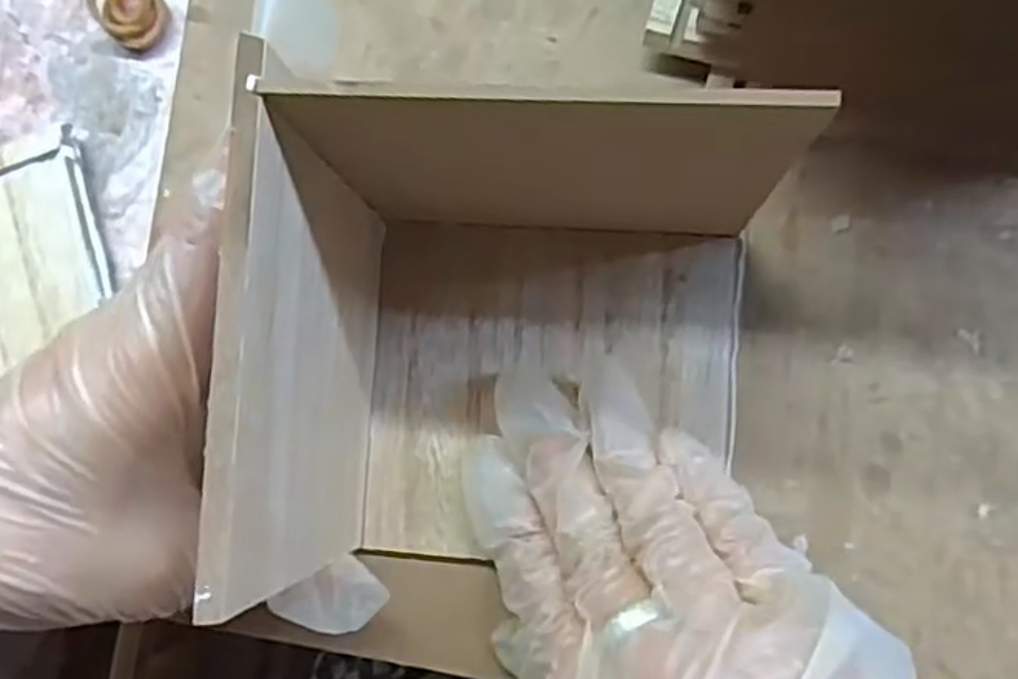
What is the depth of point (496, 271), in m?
0.16
